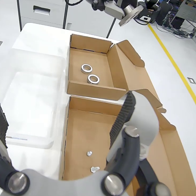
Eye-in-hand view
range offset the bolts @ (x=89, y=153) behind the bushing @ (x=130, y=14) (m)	0.08
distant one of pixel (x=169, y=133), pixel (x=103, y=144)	pixel (x=169, y=133)
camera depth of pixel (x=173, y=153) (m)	0.52
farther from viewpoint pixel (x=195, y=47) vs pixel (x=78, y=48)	pixel (x=195, y=47)
